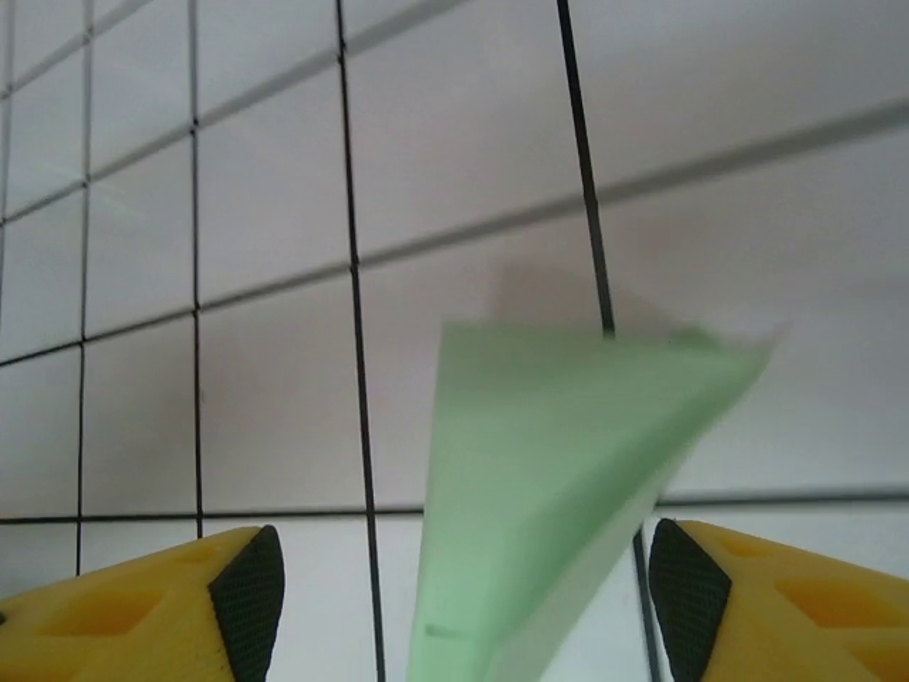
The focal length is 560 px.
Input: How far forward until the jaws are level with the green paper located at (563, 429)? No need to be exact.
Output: 9 cm
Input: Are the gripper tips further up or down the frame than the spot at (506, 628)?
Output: up
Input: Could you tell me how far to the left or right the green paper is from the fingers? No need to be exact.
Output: right 3 cm
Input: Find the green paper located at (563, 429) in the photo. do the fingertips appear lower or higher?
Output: lower
